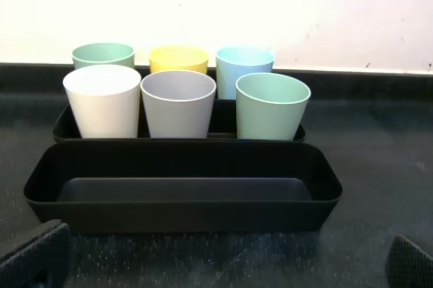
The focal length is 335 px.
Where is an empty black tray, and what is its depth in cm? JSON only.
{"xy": [181, 188], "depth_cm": 33.3}
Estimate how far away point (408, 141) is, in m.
0.434
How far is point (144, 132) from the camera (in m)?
0.373
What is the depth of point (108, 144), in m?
0.317
